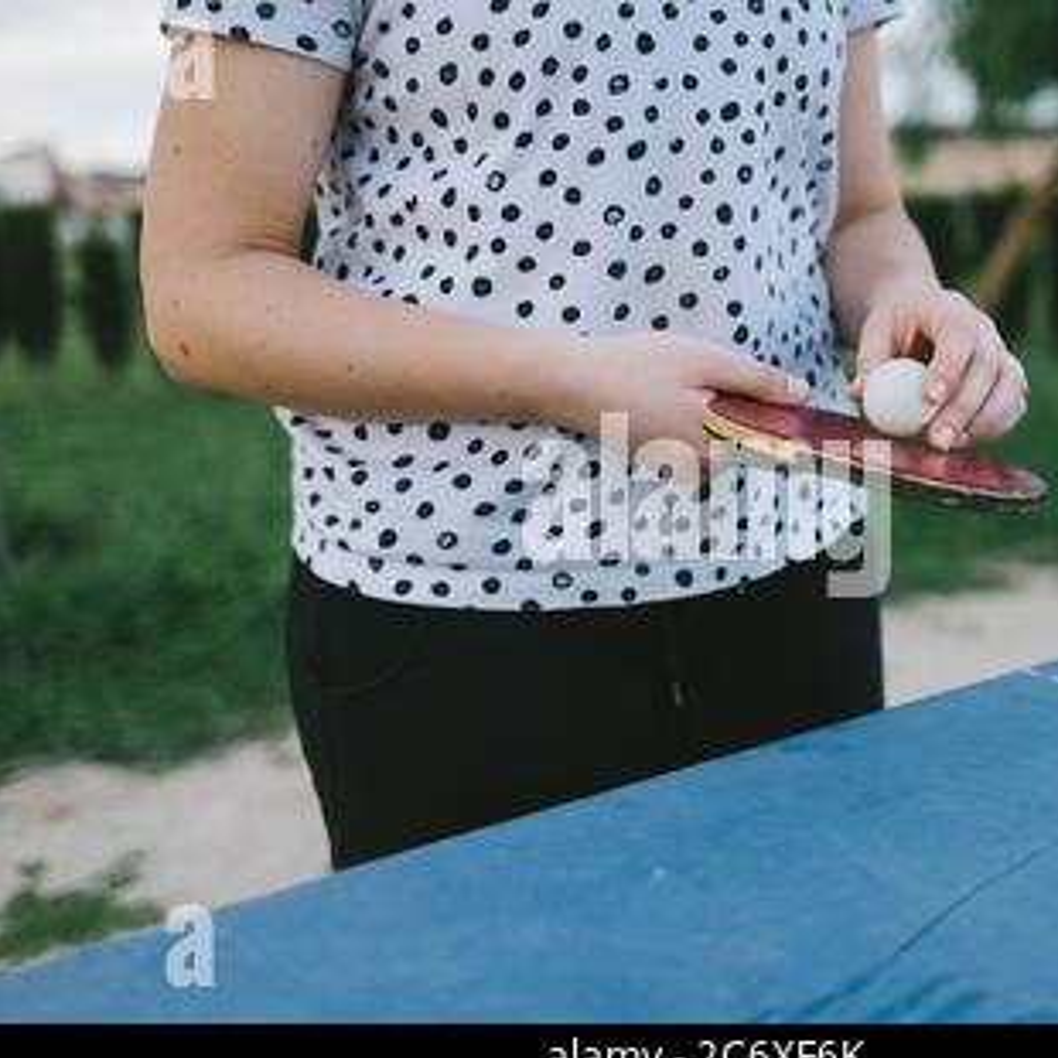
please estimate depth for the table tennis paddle 1.3 m
